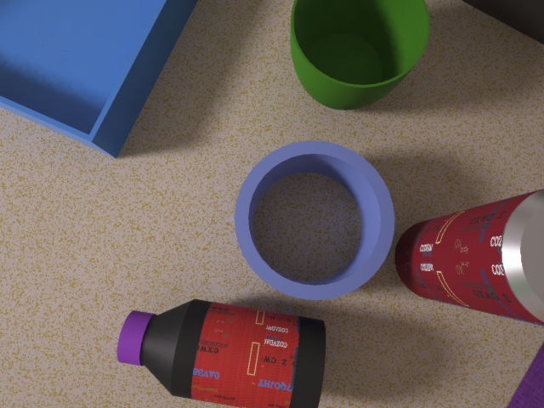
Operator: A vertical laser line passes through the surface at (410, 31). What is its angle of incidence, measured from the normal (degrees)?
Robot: 85
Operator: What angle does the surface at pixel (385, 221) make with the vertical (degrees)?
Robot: 89
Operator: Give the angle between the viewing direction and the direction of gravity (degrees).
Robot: 8
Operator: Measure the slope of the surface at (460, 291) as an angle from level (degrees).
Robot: 90
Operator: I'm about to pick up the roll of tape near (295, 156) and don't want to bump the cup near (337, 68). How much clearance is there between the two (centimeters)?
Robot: 2.9
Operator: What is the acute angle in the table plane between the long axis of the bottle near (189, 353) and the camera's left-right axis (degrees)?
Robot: 9
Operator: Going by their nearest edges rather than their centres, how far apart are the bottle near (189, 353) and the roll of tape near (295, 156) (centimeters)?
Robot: 1.2
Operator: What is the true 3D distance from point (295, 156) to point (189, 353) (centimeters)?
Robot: 12.3
